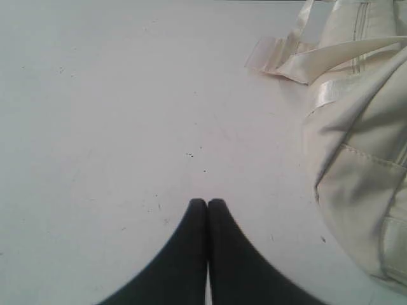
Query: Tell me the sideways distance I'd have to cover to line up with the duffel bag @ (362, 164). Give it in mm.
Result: Right: 113mm
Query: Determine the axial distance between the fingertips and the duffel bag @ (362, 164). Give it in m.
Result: 0.105m
